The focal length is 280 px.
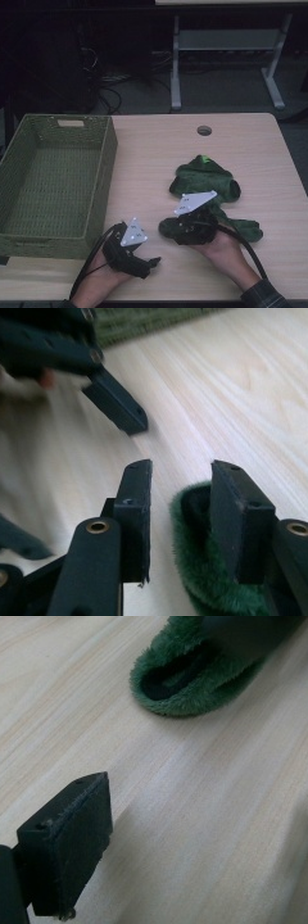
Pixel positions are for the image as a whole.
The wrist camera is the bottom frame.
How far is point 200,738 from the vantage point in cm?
12.2

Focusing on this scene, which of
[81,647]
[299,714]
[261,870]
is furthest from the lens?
[81,647]

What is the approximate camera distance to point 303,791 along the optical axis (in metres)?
0.103

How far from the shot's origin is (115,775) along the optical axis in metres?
0.120

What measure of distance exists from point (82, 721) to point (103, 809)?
61mm

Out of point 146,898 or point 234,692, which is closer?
point 146,898

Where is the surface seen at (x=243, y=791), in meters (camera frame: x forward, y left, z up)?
(0.107, -0.036, -0.008)

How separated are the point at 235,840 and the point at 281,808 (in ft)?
0.073

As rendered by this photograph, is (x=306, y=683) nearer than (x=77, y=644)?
Yes

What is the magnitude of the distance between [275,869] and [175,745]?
0.210 feet

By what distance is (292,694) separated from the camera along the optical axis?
125mm

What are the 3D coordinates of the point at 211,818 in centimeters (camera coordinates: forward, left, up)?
(10.5, -2.2, -1.8)

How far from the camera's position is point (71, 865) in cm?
6.9

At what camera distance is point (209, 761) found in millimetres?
116

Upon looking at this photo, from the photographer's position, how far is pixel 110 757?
12.4cm

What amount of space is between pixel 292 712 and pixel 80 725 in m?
0.098

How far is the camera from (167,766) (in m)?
0.118
